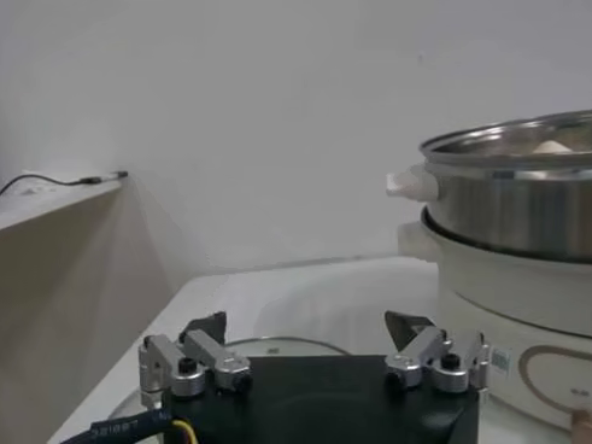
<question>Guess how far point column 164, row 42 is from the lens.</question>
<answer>The camera is 25.6 in from point column 164, row 42.</answer>
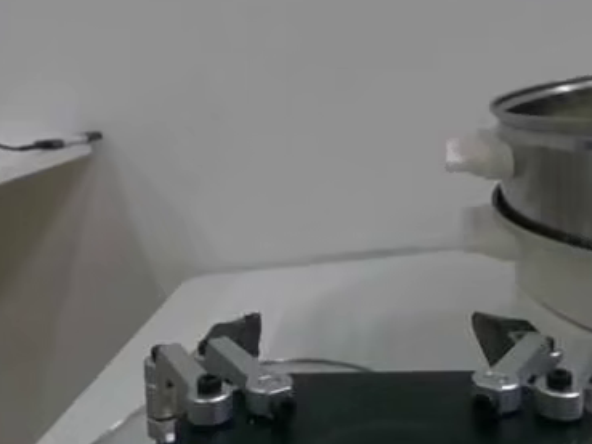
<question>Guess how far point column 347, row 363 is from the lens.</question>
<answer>The camera is 18.9 in from point column 347, row 363.</answer>
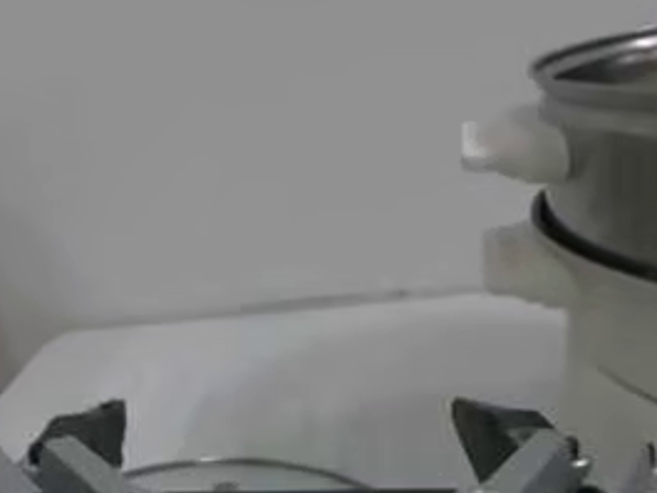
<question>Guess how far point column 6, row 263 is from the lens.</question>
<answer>The camera is 28.5 in from point column 6, row 263.</answer>
